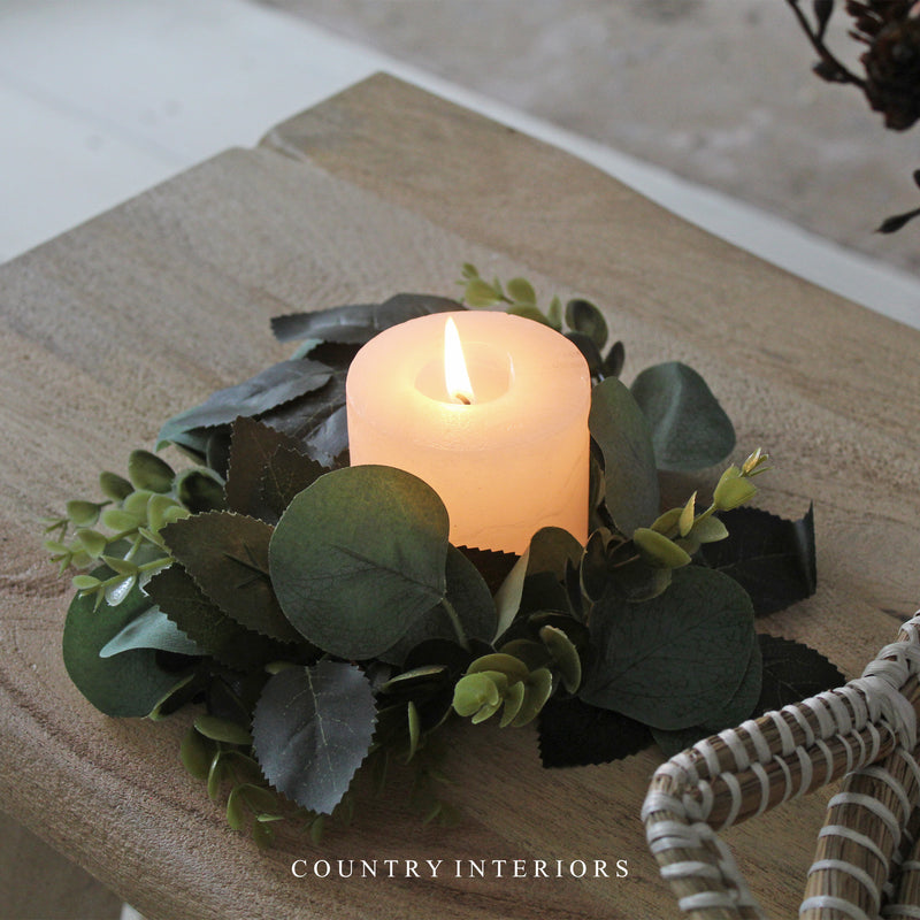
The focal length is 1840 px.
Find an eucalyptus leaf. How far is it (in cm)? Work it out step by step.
Location: (361, 558)
Endpoints: (315, 643), (405, 473)
Size in the image = √((405 − 315)² + (643 − 473)²) = 192 px
True size ≈ 5.5 cm
Distance from the camera = focal length × true size / size in the image = 1840 × 5.5 / 192 = 52.7 cm
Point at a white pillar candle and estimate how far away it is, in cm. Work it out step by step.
Location: (484, 428)
Endpoints: (365, 345), (585, 497)
Size in the image = √((585 − 365)² + (497 − 345)²) = 267 px
True size ≈ 8.2 cm
Distance from the camera = focal length × true size / size in the image = 1840 × 8.2 / 267 = 56.5 cm
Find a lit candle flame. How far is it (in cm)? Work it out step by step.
Location: (455, 366)
Endpoints: (447, 319), (464, 404)
Size in the image = √((464 − 447)² + (404 − 319)²) = 87 px
True size ≈ 2.7 cm
Distance from the camera = focal length × true size / size in the image = 1840 × 2.7 / 87 = 57.1 cm
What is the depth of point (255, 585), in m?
0.55
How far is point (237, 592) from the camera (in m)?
0.55
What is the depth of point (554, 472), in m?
0.56
